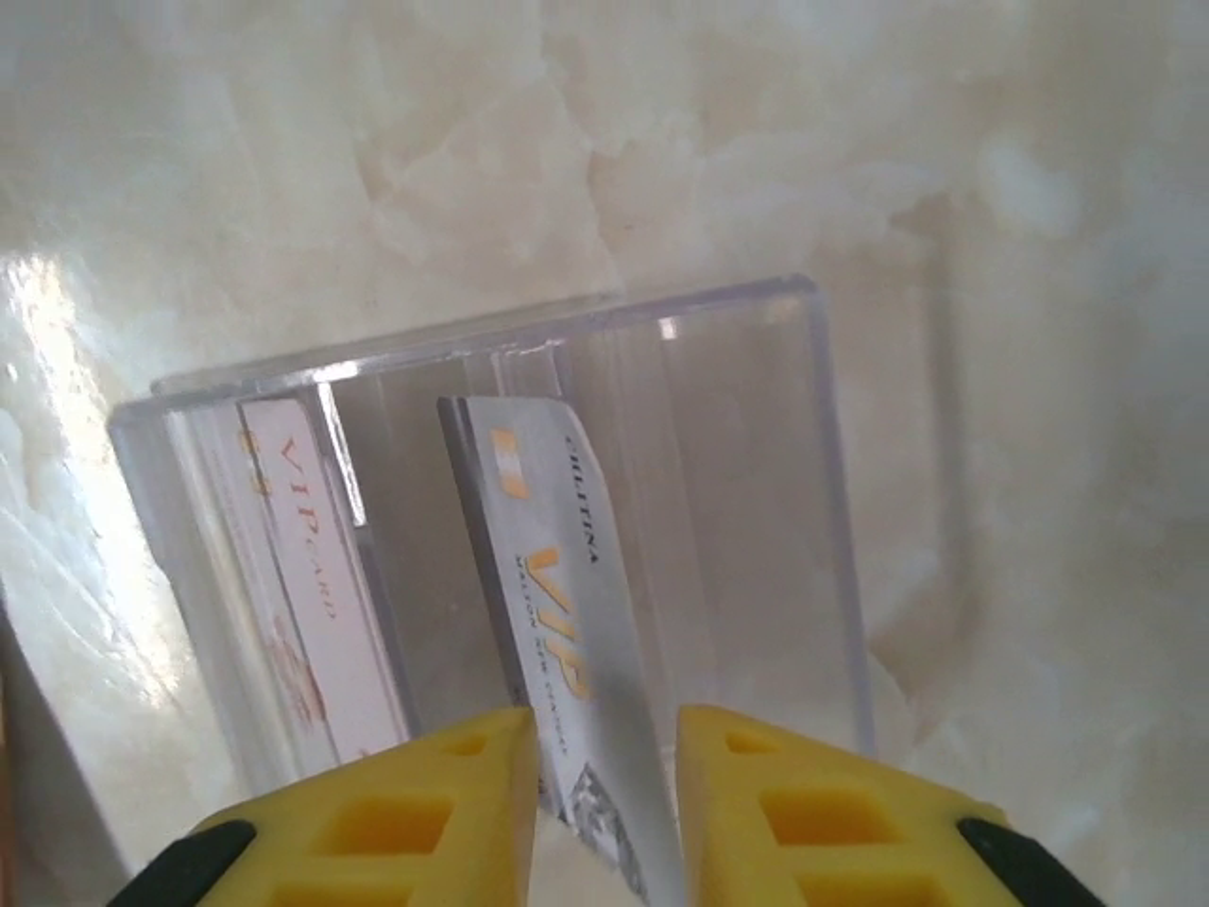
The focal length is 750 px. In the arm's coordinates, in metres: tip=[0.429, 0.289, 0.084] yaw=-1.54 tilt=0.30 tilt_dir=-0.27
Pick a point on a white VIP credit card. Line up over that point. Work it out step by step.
White VIP credit card: at (531, 482)
Where the gripper would land: (598, 683)
Error right in the image ≈ -0.009 m
Error up in the image ≈ 0.028 m
Image right, in the arm's axes = (cos(yaw), sin(yaw)) = (cos(-1.54), sin(-1.54)) = (0.031, -1.000)
Image up, in the arm's axes = (-sin(yaw), cos(yaw)) = (1.000, 0.031)
Move = error right * image right + error up * image up = -0.009 * (0.031, -1.000) + 0.028 * (1.000, 0.031) = (0.028, 0.010) m
Target = tip + move = (0.429, 0.289) + (0.028, 0.010) = (0.457, 0.299) m
Distance to move = sqrt(0.028^2 + 0.010^2) = 0.030 m
Lined up before moving (within 0.02 m)? 0.030 >= 0.02, so no
